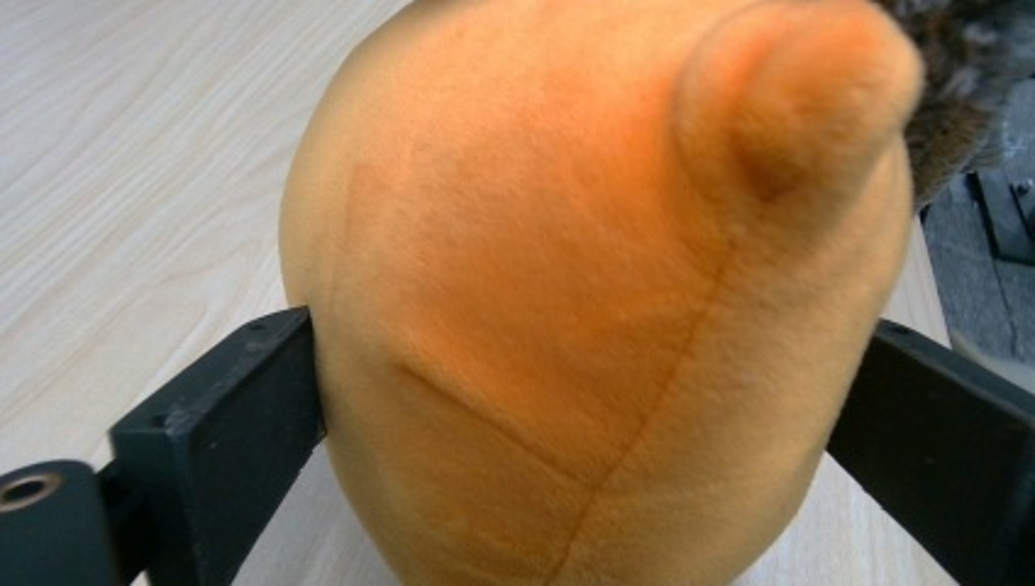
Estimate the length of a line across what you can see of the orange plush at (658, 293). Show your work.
Actual span ~ 8.5 cm
Endpoints: (289, 293), (887, 293)
Apparent span = 887 - 289 = 598 px
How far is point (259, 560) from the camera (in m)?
0.125
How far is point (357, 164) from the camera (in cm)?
7.1
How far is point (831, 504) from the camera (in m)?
0.128
